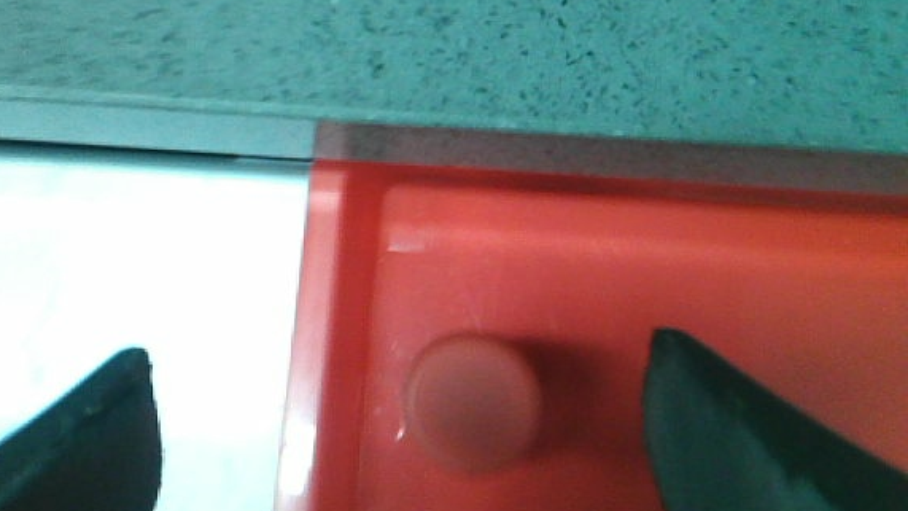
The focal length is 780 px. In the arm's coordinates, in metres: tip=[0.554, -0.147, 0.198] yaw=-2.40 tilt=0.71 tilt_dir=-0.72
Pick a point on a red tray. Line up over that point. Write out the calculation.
Red tray: pixel (566, 268)
Where the gripper would land: (442, 428)
Error right in the image ~ 0.045 m
Error up in the image ~ 0.058 m
Image right, in the arm's axes = (cos(yaw), sin(yaw)) = (cos(-2.40), sin(-2.40)) = (-0.737, -0.675)
Image up, in the arm's axes = (-sin(yaw), cos(yaw)) = (0.675, -0.737)
Move = error right * image right + error up * image up = 0.045 * (-0.737, -0.675) + 0.058 * (0.675, -0.737) = (0.006, -0.073) m
Target = tip + move = (0.554, -0.147) + (0.006, -0.073) = (0.560, -0.220) m
Length of the move = sqrt(0.006**2 + (-0.073)**2) = 0.073 m
Lined up before the move (within 0.02 m)? 0.073 >= 0.02, so no
